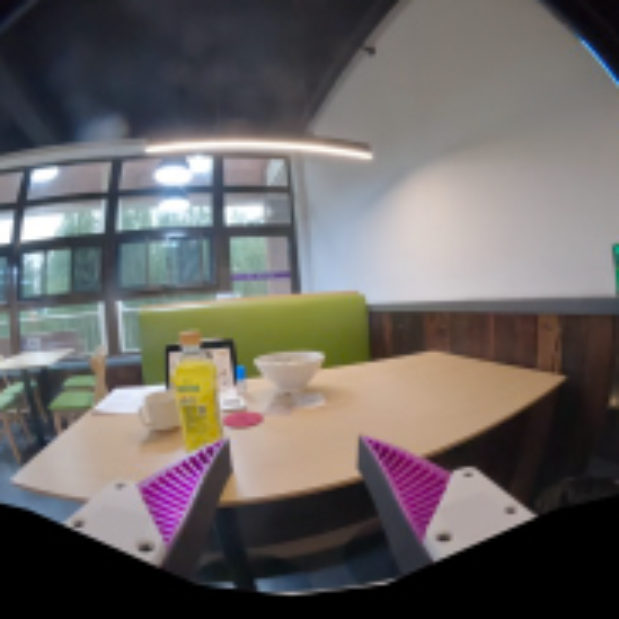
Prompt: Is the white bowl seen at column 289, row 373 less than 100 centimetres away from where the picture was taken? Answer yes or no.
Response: yes

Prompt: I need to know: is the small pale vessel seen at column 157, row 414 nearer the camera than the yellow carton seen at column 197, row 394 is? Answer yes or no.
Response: no

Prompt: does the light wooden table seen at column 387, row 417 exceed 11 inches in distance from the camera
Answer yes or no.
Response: yes

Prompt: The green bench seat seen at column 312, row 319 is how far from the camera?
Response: about 166.9 centimetres

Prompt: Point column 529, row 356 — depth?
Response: about 76.1 centimetres

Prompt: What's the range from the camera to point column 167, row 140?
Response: about 113.7 centimetres

